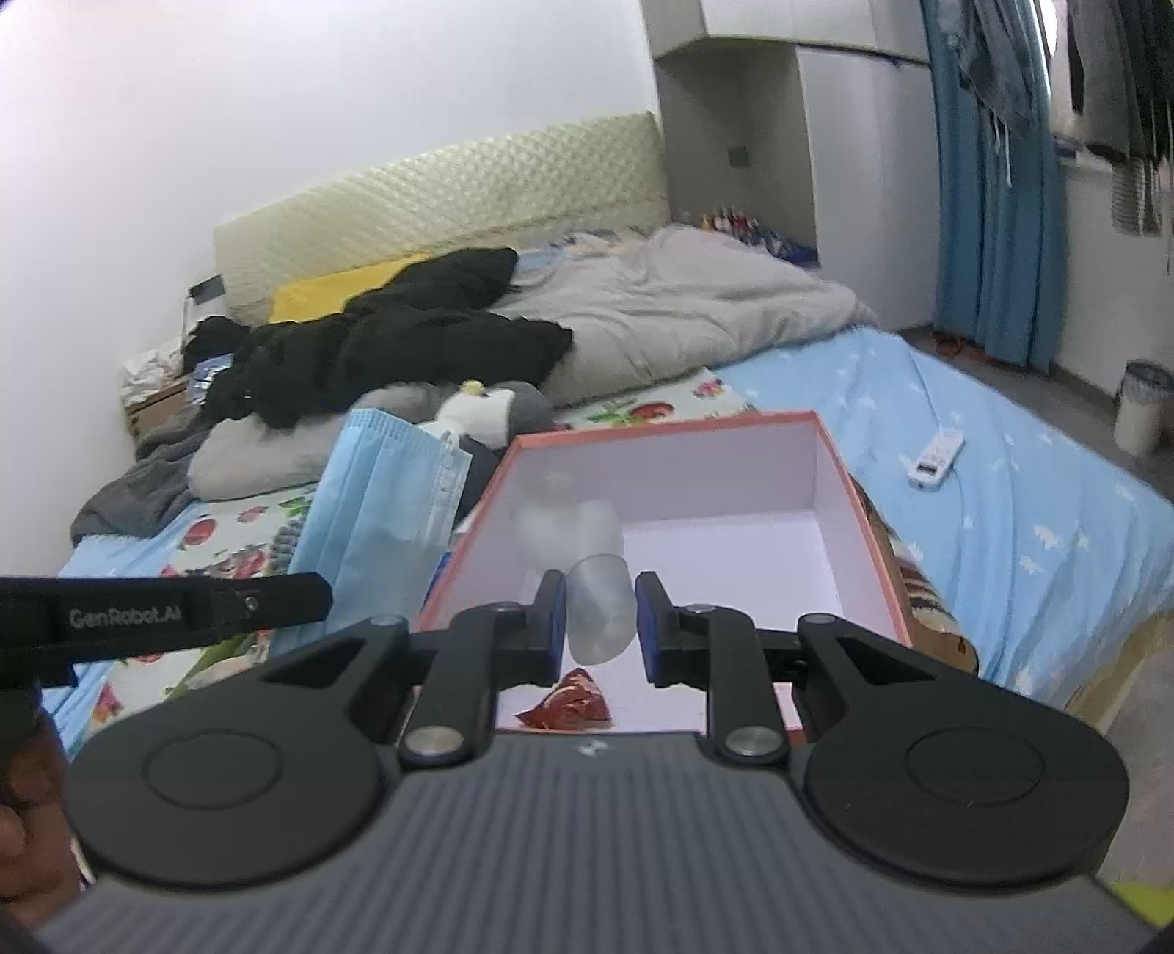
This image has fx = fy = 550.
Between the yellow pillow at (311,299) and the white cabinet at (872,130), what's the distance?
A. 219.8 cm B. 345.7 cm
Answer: A
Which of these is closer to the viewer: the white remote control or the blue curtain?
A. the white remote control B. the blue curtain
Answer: A
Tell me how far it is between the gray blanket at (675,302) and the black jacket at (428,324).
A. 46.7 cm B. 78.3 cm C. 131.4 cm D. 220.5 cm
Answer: A
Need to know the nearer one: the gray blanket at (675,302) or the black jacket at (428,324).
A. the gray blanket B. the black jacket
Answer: B
